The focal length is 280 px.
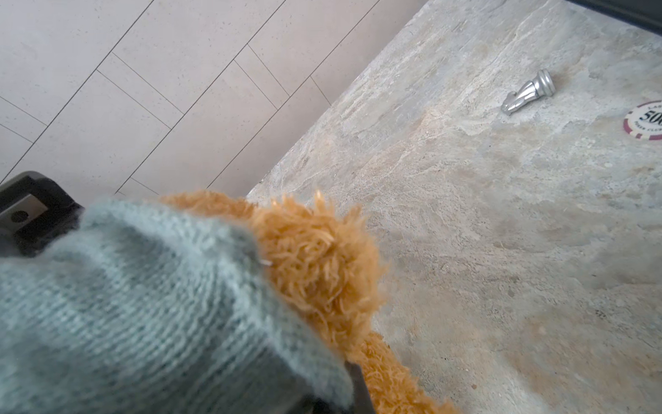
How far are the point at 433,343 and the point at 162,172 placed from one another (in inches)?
23.01

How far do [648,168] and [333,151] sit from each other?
388 mm

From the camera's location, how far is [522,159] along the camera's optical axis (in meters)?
0.306

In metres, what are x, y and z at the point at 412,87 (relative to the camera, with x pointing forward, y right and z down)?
(0.474, 0.134, -0.181)

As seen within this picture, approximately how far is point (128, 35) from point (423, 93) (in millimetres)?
484

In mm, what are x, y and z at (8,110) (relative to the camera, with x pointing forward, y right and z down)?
(467, -505, -143)

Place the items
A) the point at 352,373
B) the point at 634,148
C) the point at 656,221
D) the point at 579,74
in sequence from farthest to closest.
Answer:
the point at 579,74 > the point at 634,148 > the point at 656,221 > the point at 352,373

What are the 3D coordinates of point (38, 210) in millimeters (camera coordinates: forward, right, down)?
(144, -144, 1)

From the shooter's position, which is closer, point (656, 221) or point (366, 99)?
point (656, 221)

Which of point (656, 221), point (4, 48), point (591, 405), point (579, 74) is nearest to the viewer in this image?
point (591, 405)

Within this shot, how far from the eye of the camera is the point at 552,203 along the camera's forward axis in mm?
268

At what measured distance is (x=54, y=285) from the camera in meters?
0.062

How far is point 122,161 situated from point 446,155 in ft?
1.906

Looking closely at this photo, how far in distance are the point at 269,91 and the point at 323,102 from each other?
12.2cm

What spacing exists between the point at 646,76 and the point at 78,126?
0.777 m

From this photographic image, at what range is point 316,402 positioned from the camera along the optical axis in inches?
2.95

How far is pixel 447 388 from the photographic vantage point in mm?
242

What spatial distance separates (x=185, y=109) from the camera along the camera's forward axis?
56.3cm

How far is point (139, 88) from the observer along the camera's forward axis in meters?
0.520

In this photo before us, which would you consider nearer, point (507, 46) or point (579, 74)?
point (579, 74)

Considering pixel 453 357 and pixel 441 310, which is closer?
pixel 453 357

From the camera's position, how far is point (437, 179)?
35.7 cm

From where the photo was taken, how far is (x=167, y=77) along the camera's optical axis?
20.81 inches
